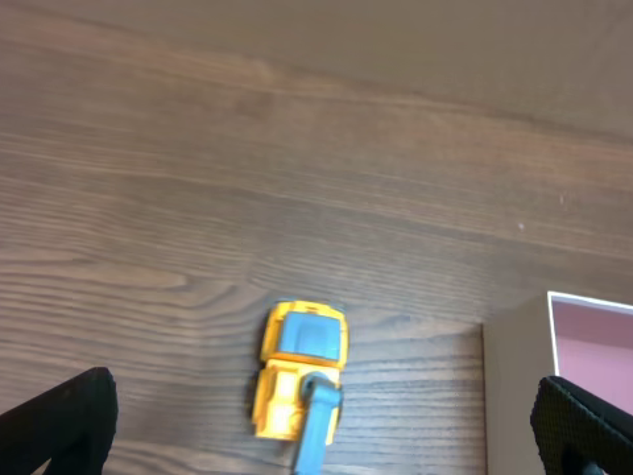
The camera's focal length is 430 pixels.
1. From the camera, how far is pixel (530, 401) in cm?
27.8
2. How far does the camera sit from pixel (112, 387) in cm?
9.7
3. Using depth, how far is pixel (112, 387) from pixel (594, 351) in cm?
40.4
